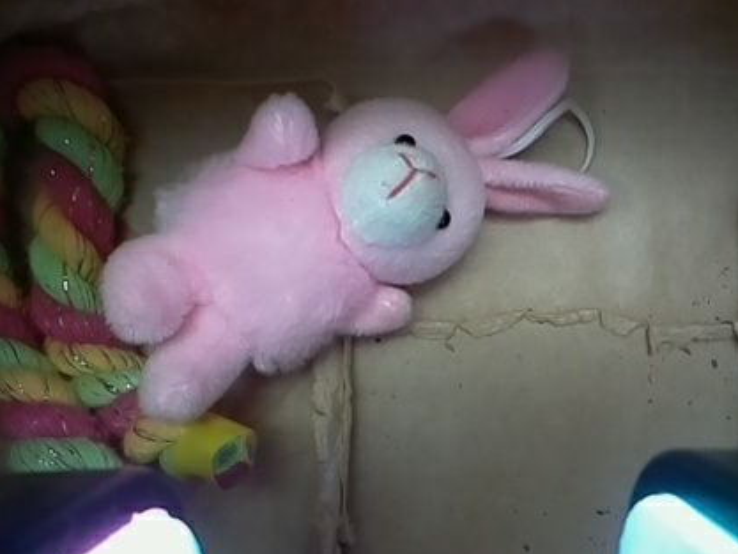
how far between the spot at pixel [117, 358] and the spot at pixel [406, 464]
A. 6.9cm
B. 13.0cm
A

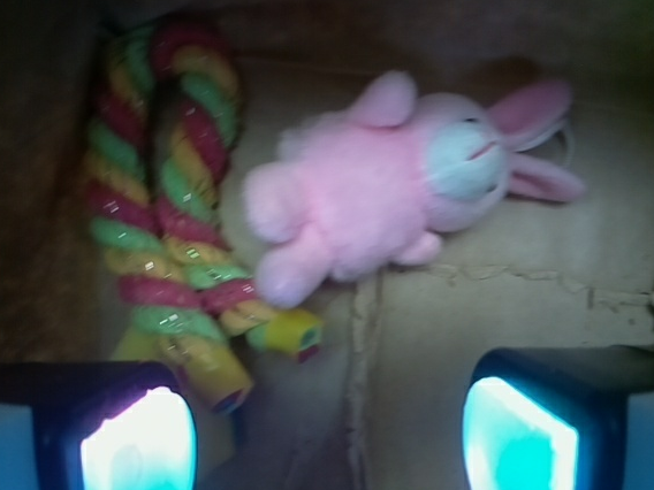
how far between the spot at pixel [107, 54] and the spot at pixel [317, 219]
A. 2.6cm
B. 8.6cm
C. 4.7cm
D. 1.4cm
B

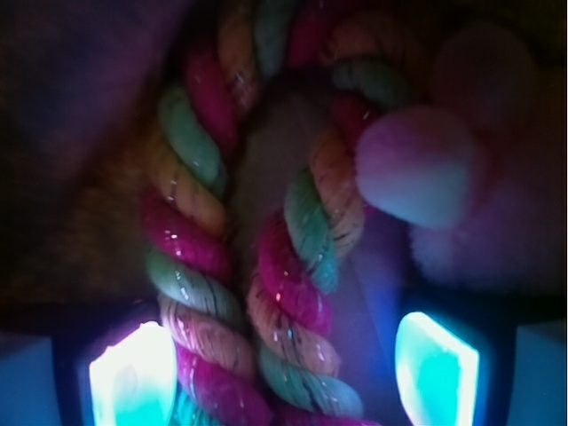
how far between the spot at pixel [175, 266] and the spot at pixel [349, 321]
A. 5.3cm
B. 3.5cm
A

